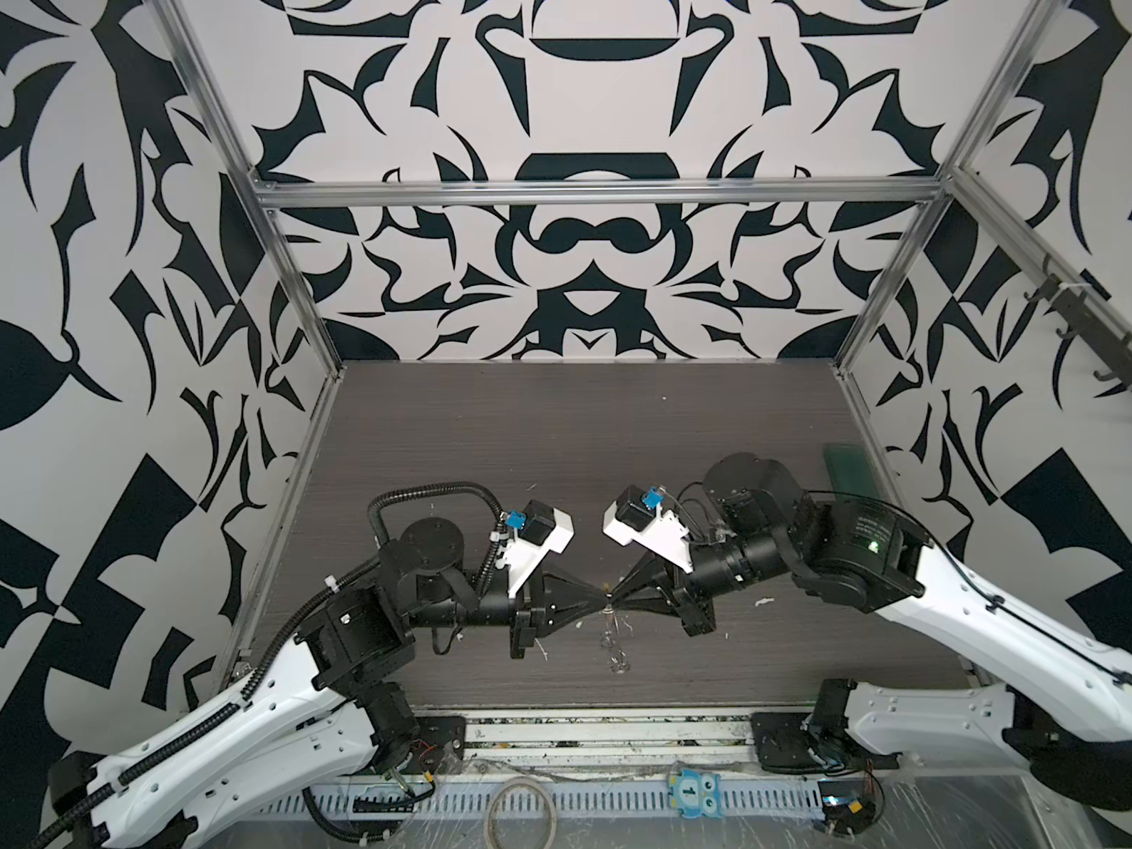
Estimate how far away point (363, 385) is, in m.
1.235
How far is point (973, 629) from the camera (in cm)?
41.1
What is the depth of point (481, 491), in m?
0.496
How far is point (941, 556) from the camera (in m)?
0.434
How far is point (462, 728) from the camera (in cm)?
76.5
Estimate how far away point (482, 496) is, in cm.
50.0
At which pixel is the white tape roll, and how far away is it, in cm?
(519, 780), 72.4 cm
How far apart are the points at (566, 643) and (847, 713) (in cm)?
39.2
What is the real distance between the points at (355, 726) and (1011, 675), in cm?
64.7
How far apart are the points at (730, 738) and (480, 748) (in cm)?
35.6
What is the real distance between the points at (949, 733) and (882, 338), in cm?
83.5
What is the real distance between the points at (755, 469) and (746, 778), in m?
0.531
